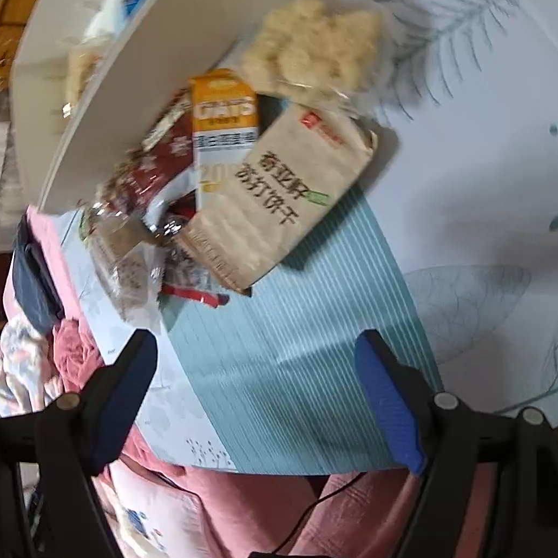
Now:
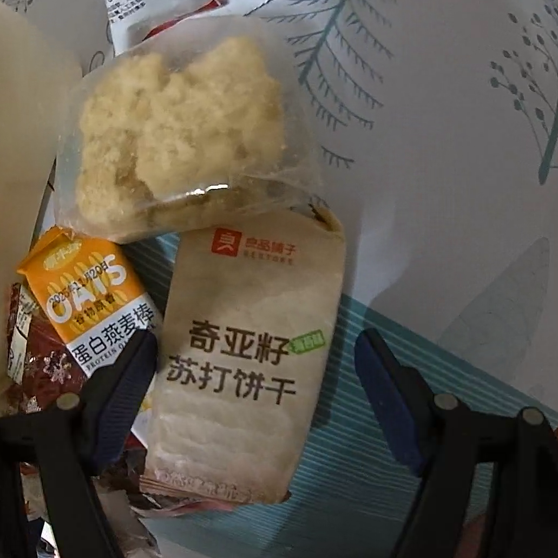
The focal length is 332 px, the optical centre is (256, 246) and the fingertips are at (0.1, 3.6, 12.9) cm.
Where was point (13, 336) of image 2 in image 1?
[162, 119]
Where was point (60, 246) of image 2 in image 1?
[224, 78]
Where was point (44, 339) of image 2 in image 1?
[182, 126]
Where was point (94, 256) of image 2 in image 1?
[240, 93]
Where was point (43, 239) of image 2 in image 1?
[216, 71]
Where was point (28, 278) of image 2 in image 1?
[196, 86]
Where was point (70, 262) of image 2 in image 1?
[225, 89]
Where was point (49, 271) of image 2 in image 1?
[210, 89]
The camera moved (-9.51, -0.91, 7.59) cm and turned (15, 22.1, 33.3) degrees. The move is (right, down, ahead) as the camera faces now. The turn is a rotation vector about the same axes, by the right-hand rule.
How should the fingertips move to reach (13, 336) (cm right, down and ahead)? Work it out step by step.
Same point in image 1: (162, 119)
Lens distortion: too large to triangulate
Depth ≈ 12.6 cm
Right of the camera ≈ -12.0 cm
Down from the camera ≈ 4.4 cm
From the fingertips = (right, down, depth) - fingertips = (-12.0, 4.4, 12.6) - (0.1, 3.6, 12.9) = (-12.1, 0.8, -0.3) cm
Between the fingers? no
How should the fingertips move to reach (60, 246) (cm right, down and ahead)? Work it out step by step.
Same point in image 1: (224, 78)
Lens distortion: too large to triangulate
Depth ≈ 11.5 cm
Right of the camera ≈ -7.8 cm
Down from the camera ≈ 0.0 cm
From the fingertips = (right, down, depth) - fingertips = (-7.8, 0.0, 11.5) - (0.1, 3.6, 12.9) = (-7.9, -3.6, -1.4) cm
Between the fingers? no
